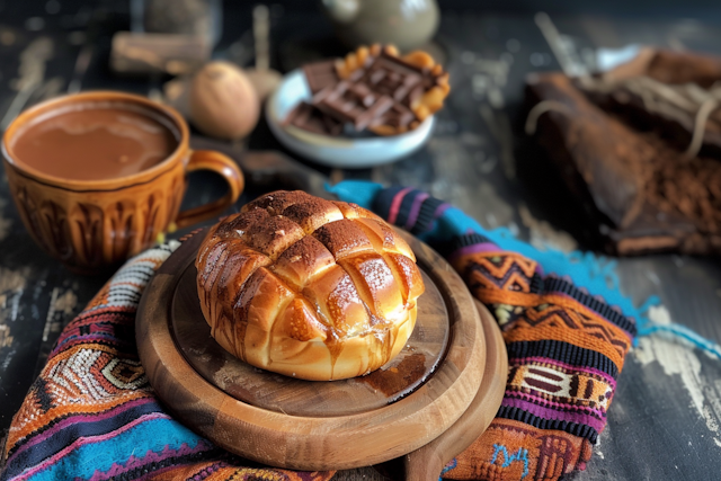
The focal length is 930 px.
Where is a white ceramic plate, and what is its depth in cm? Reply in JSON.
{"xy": [336, 144], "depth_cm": 64.3}
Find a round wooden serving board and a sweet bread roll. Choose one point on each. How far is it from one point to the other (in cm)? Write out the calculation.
Round wooden serving board: pixel (326, 407), depth ≈ 44.6 cm
Sweet bread roll: pixel (308, 286), depth ≈ 44.2 cm
Difference across the image ≈ 5.9 cm
Depth difference = 44.6 - 44.2 = 0.4 cm
Distance = √(difference across the image² + depth difference²) = √(5.9² + 0.4²) = 5.9 cm
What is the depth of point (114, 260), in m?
0.55
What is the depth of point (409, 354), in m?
0.47
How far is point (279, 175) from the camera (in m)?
0.60
